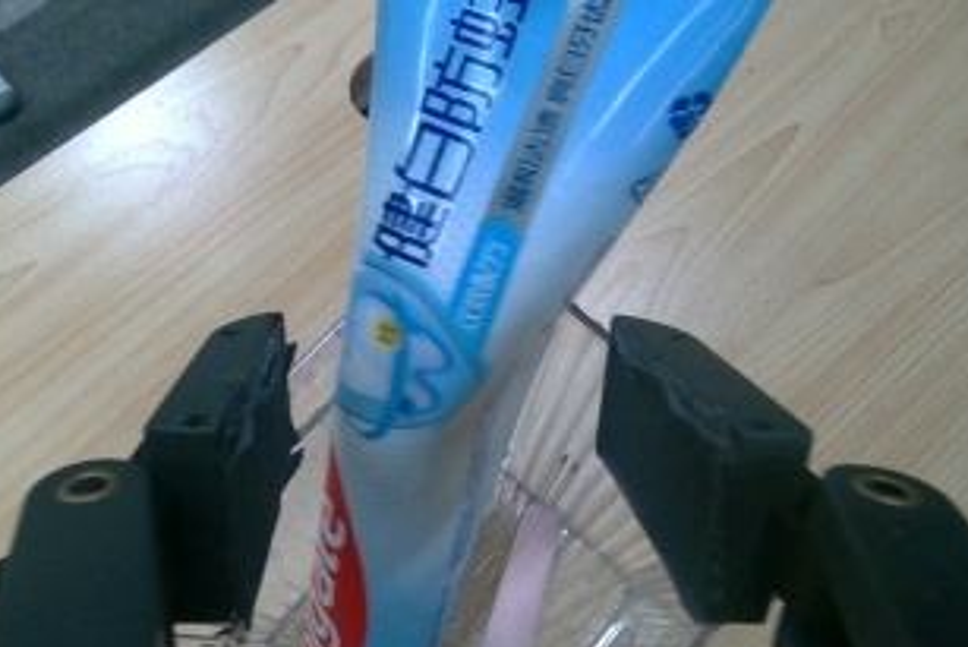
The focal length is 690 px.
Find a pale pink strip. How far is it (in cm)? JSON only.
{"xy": [509, 632], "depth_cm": 17.1}
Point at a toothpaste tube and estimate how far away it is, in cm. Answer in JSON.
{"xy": [446, 392], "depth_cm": 11.1}
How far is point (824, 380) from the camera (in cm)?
23.7
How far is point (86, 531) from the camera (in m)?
0.07
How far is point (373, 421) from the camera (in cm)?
11.7
